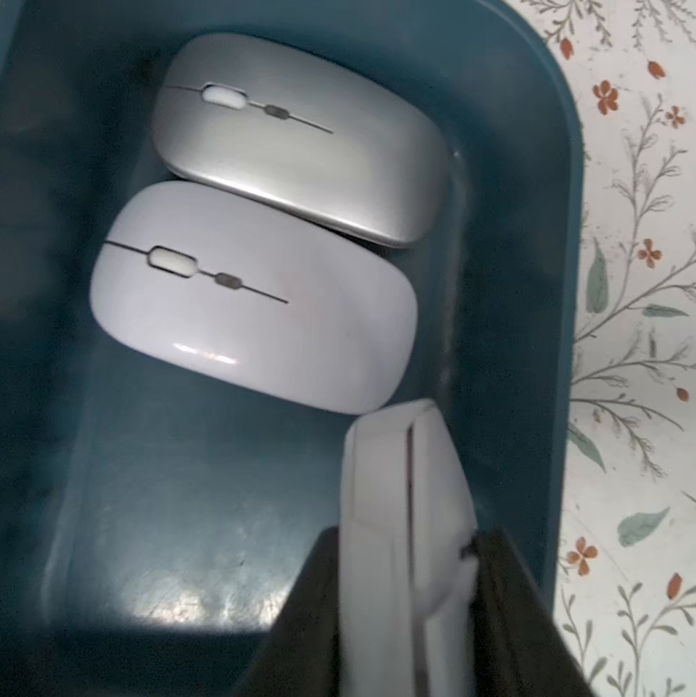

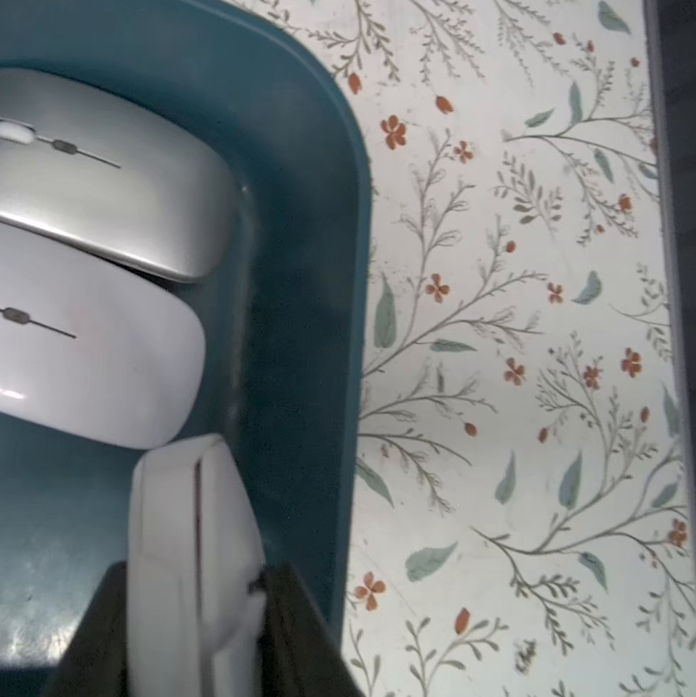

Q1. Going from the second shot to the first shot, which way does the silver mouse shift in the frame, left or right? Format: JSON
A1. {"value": "right"}

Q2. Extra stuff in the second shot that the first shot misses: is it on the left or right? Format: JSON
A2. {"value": "right"}

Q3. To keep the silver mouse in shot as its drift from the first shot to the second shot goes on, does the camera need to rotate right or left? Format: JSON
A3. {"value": "left"}

